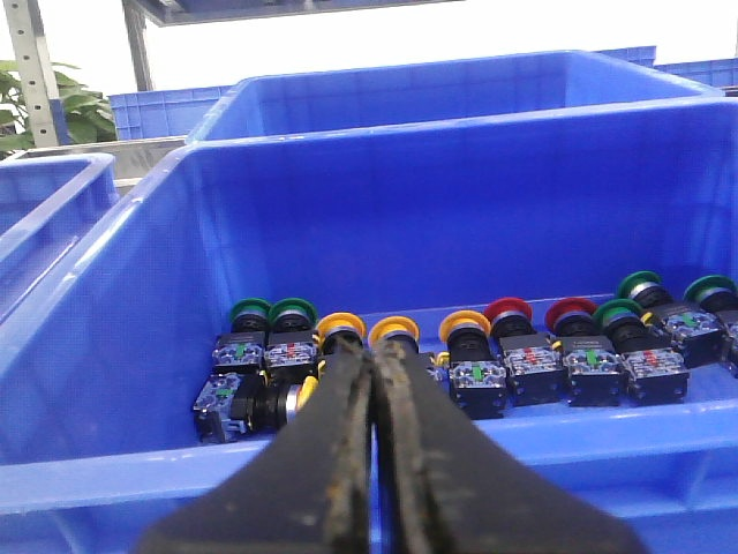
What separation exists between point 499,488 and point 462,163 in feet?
1.234

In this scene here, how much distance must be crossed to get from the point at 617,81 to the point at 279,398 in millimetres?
474

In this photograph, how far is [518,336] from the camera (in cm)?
40.0

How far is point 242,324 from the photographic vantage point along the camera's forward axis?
42.9 centimetres

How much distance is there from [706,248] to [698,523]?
1.150ft

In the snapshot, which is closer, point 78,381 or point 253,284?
point 78,381

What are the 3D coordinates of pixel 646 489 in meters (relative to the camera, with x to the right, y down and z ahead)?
(0.079, 0.068, 0.164)

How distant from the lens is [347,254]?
0.455 metres

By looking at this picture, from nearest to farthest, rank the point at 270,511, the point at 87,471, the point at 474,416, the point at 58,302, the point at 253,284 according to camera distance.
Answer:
the point at 270,511 < the point at 87,471 < the point at 58,302 < the point at 474,416 < the point at 253,284

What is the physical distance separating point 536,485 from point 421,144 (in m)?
0.367

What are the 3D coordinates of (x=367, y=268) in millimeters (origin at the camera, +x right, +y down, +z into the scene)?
(-2, 14, 461)

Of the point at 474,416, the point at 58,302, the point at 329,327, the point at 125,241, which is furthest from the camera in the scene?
the point at 329,327

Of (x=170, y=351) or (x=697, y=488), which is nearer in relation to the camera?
(x=697, y=488)

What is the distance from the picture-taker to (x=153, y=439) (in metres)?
0.299

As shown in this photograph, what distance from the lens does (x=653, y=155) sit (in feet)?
1.415

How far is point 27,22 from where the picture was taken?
3.512 feet

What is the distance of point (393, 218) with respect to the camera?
443 millimetres

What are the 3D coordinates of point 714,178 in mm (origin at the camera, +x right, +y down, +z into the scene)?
(264, -56, 438)

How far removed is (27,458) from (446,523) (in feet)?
0.620

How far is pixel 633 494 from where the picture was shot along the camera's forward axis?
0.163 meters

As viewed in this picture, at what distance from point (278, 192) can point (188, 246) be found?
0.267 ft

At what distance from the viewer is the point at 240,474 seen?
7.1cm
